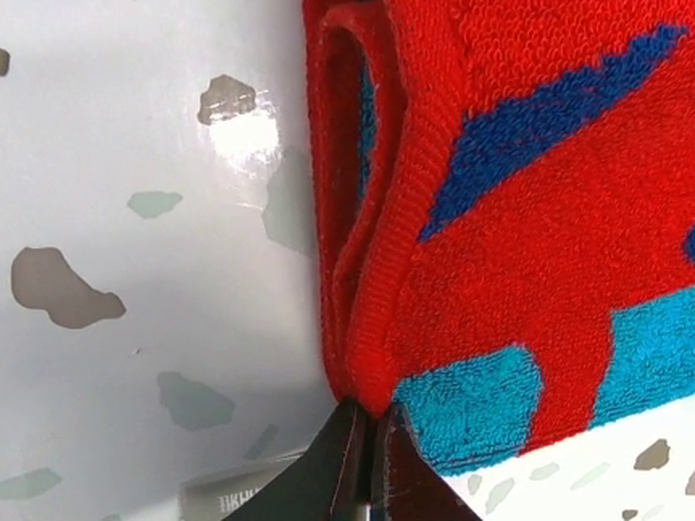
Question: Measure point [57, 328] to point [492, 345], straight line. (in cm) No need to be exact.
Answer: Looks like 9 centimeters.

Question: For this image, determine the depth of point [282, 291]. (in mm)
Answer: Close to 129 millimeters.

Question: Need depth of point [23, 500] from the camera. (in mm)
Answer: I'd estimate 127 millimeters.

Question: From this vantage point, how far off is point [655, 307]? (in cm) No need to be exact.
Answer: Depth: 16 centimeters.

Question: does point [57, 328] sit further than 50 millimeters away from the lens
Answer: yes

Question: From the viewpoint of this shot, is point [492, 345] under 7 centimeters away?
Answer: no

